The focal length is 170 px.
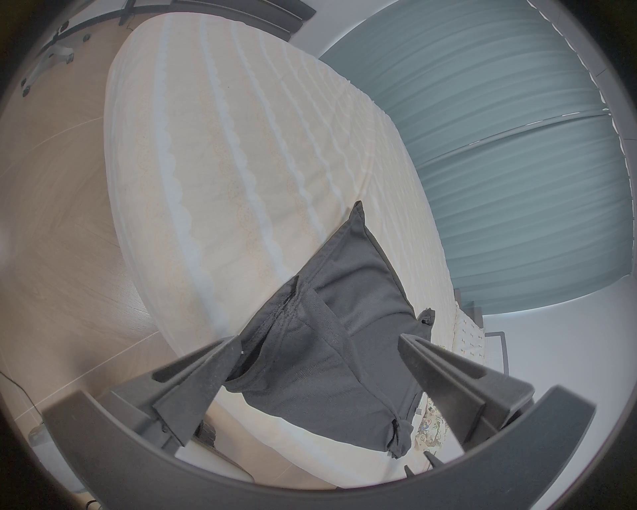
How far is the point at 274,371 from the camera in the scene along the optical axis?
0.14m

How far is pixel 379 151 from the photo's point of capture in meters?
0.53

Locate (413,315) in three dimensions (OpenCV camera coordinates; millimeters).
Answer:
(256, 160, 411)

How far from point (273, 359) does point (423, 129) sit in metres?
1.80

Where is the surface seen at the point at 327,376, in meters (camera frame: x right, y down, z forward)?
(0.011, 0.142, 0.177)

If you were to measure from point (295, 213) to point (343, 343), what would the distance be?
0.17 meters

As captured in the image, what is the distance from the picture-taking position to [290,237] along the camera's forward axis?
197 millimetres

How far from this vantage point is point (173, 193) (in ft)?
0.38

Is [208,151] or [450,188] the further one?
[450,188]

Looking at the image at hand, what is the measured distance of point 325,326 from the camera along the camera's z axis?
18.6 cm

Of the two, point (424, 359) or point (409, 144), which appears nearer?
point (424, 359)

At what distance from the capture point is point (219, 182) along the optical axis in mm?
148

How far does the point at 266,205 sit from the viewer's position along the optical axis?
0.18 m

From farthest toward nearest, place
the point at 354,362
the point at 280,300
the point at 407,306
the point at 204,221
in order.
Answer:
the point at 407,306 > the point at 354,362 > the point at 280,300 > the point at 204,221

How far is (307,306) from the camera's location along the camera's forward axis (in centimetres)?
17.8

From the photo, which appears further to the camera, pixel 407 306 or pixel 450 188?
pixel 450 188

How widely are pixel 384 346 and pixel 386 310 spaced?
6.8 centimetres

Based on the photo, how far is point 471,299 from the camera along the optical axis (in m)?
1.44

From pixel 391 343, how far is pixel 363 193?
31.6cm

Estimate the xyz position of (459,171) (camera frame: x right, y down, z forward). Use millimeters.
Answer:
(1181, -694, 1093)

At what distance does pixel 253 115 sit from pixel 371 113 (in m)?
0.71

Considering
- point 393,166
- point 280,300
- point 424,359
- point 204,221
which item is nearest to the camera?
point 424,359

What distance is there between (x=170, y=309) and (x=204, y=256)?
0.172 ft
